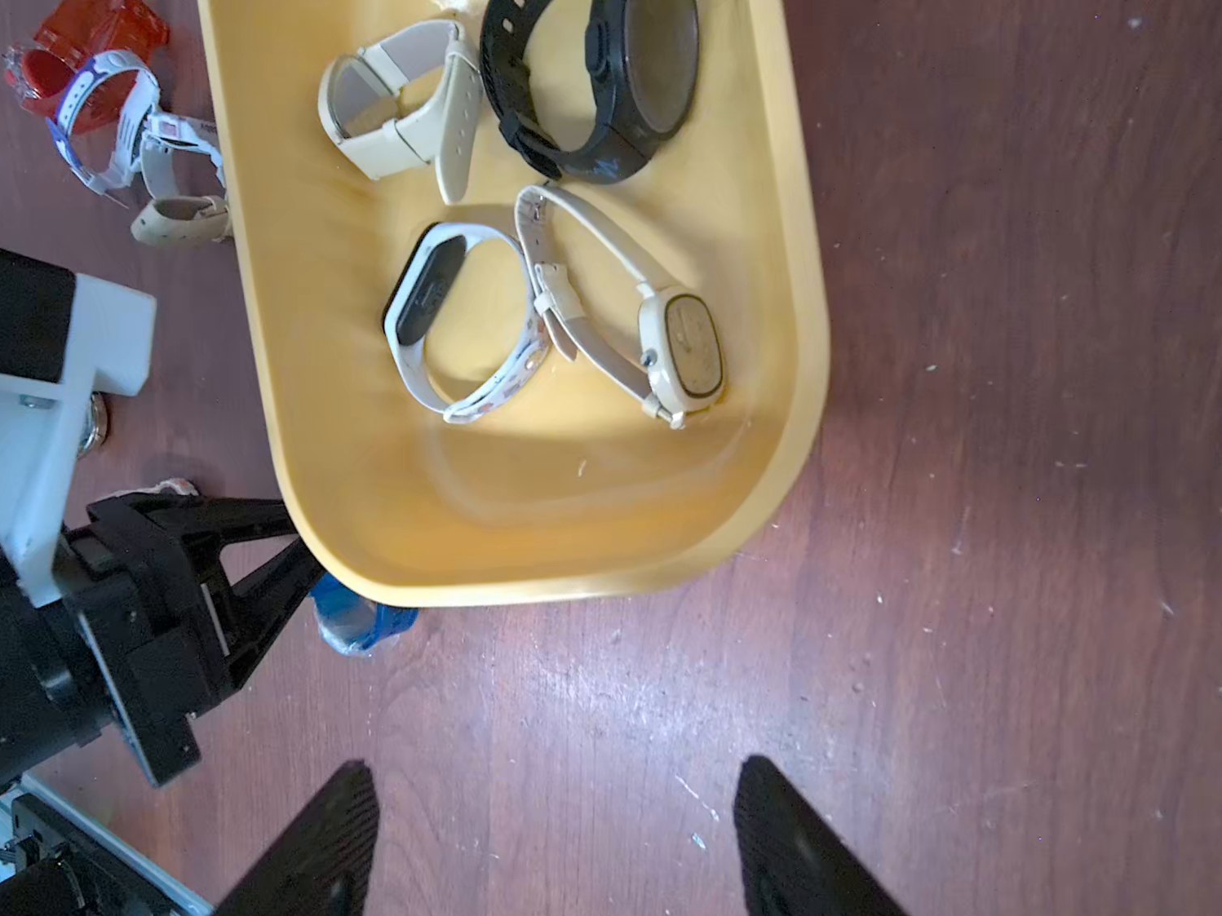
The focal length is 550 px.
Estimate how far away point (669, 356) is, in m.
0.158
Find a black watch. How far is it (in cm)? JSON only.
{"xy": [643, 35], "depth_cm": 14.9}
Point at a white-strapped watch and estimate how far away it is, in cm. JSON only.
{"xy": [675, 382], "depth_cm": 15.7}
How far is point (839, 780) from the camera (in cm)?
17.0
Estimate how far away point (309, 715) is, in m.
0.280
